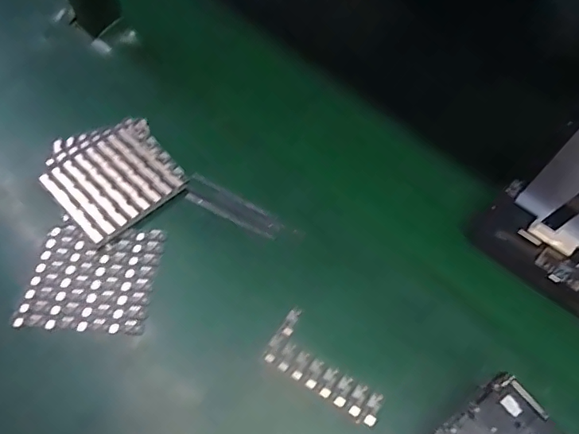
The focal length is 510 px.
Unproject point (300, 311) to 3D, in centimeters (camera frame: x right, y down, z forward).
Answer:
(0.9, 7.6, 40.9)

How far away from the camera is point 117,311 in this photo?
41.3cm

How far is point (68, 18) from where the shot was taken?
614 millimetres

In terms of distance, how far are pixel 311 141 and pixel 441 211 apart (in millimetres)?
148

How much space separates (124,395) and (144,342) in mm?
40

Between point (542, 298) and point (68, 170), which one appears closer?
point (542, 298)

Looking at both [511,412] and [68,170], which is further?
[68,170]

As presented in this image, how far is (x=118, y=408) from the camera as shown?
371 millimetres

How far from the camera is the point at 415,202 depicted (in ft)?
1.550

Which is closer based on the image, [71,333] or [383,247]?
[71,333]

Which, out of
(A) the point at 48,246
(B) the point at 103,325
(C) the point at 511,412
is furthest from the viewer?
(A) the point at 48,246

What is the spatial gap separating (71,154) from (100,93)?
9.02 inches

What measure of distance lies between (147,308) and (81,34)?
1.237 ft

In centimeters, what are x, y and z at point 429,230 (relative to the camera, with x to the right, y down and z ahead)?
(12.4, 1.2, 44.9)

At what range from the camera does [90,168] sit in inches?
19.30

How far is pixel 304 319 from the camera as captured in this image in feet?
1.335

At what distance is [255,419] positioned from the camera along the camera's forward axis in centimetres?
36.4

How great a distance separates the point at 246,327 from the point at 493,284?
204 millimetres

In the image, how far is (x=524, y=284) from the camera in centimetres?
40.9

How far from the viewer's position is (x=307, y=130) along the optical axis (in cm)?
52.6

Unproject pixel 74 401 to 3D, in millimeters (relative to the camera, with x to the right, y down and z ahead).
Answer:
(-154, 132, 374)

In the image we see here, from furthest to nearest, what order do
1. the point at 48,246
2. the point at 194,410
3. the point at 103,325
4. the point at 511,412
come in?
the point at 48,246
the point at 103,325
the point at 194,410
the point at 511,412

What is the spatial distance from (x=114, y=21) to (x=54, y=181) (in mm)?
225
